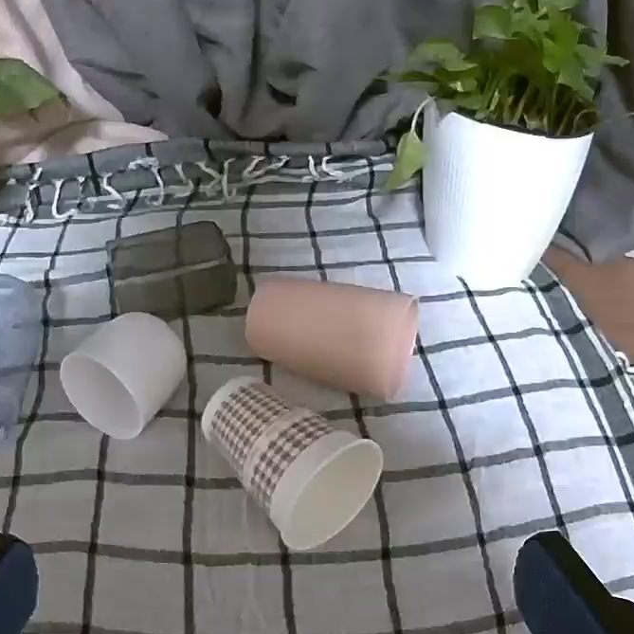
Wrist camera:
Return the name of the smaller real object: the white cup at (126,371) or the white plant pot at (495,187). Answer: The white cup.
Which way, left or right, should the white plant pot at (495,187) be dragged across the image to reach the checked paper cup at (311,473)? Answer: Left.
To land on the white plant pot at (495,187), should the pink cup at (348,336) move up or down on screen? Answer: Up.
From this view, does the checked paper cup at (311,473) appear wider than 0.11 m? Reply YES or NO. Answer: NO.
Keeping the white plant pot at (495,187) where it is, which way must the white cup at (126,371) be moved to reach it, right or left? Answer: Right.
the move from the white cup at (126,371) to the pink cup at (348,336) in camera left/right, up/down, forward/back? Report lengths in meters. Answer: 0.134 m right; 0.021 m up; 0.021 m forward.
